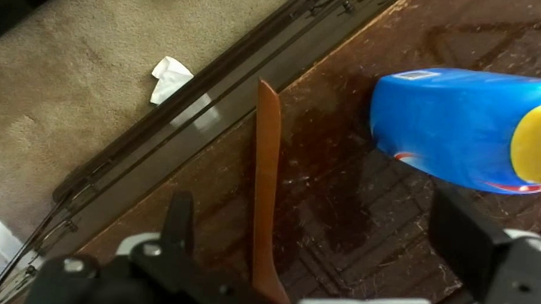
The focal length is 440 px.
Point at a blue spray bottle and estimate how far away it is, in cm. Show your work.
Position in the image: (450, 127)
Edges: (486, 192), (500, 74)
Apparent span = √((500 - 486)² + (192 - 74)²) = 119 px
Actual span ≈ 8.1 cm
Depth = focal length × actual span / apparent span = 440 × 8.1 / 119 = 29.9 cm
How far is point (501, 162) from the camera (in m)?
0.274
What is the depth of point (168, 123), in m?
1.013
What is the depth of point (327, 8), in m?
0.699
